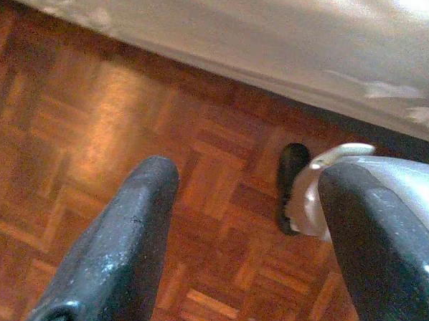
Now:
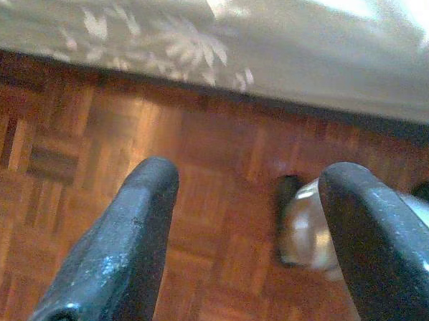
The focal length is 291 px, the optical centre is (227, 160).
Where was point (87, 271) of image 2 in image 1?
on the gripper
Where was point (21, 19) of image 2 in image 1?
out of view
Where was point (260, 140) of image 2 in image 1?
[176, 95]
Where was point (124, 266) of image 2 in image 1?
on the gripper
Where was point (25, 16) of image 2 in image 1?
out of view
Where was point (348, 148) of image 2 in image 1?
[260, 114]
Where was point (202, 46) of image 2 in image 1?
out of view
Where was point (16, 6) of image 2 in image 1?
out of view
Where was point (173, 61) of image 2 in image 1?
out of view
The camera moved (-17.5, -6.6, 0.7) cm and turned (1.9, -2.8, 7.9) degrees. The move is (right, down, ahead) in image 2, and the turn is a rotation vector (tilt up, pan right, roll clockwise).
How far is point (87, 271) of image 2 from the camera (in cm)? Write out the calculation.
Same point in image 1: it moves with the camera, so can't triangulate
Depth by eye: about 5.4 cm
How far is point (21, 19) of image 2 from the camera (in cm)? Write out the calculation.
Same point in image 1: out of view, so can't triangulate
Depth by eye: about 34.6 cm
